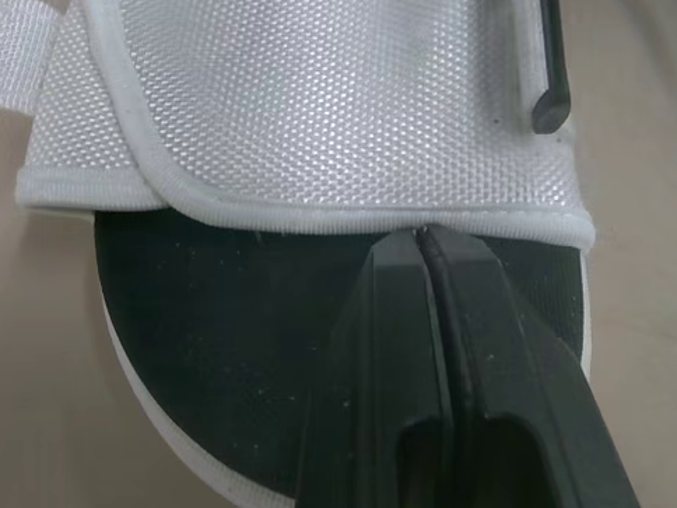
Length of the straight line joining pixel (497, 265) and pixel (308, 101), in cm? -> Looks like 5.6 cm.
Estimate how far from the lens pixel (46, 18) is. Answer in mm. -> Roughly 134 mm from the viewpoint.
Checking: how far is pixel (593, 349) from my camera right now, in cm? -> Around 11.6 cm.
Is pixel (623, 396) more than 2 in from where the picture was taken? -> Yes.
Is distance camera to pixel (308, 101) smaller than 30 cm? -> Yes.
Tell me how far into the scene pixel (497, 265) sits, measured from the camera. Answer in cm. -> Roughly 7.2 cm from the viewpoint.
